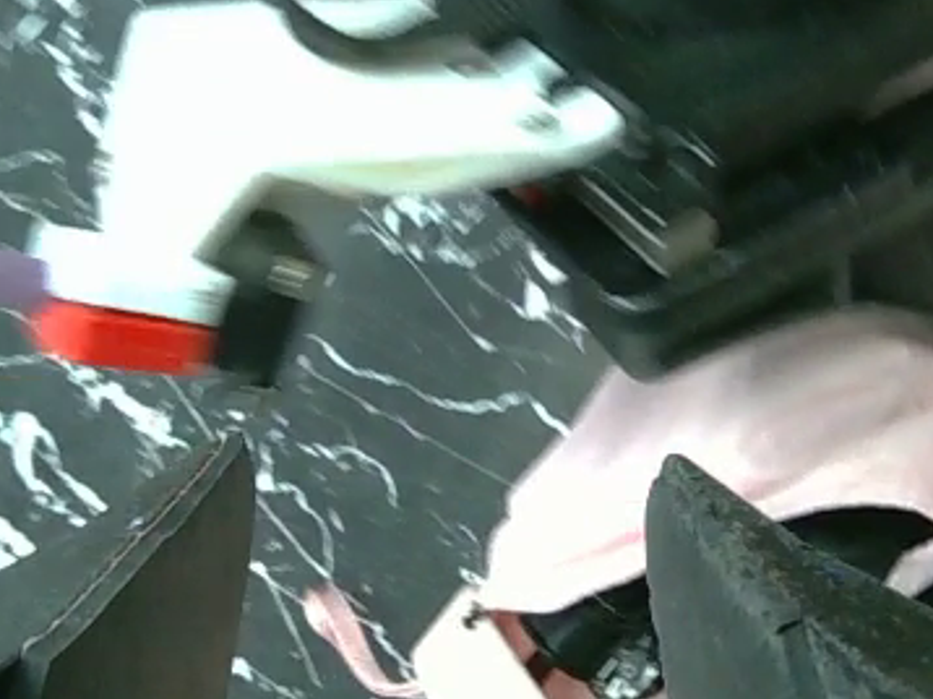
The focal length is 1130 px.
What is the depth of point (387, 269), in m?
0.350
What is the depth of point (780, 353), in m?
0.216
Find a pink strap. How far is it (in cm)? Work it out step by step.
Position in the image: (329, 614)
Opposite edges: (310, 589), (396, 697)
Apparent size = √((396 − 310)² + (697 − 589)²) = 138 px
Actual size ≈ 4.2 cm
Depth = focal length × actual size / apparent size = 1130 × 4.2 / 138 = 34.4 cm
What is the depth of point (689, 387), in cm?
22.3
